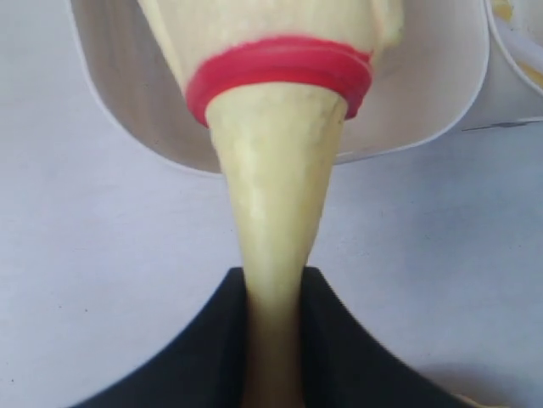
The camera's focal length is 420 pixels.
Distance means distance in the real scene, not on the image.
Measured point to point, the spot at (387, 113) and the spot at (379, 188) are 9.2 cm apart.
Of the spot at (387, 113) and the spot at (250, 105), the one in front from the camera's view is the spot at (250, 105).
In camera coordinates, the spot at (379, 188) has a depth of 33.0 cm.
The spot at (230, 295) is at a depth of 9.6 cm.
